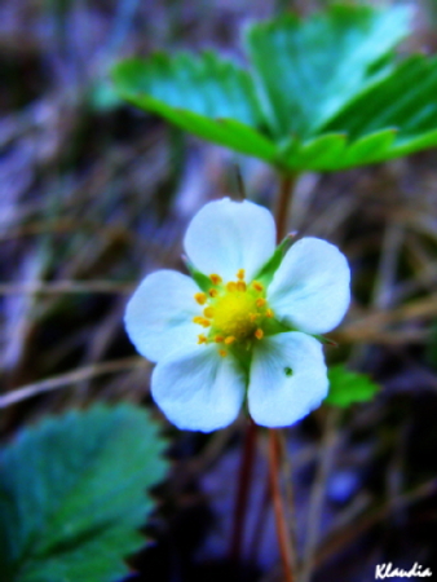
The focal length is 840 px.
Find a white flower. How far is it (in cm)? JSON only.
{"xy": [239, 322], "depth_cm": 5.8}
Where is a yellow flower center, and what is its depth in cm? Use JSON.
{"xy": [233, 312], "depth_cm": 5.8}
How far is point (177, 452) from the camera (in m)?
0.08
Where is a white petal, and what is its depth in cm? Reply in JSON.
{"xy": [283, 386], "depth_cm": 5.4}
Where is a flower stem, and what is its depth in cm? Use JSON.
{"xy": [243, 493], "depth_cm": 6.5}
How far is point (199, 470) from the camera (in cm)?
7.9
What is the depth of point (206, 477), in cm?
8.0
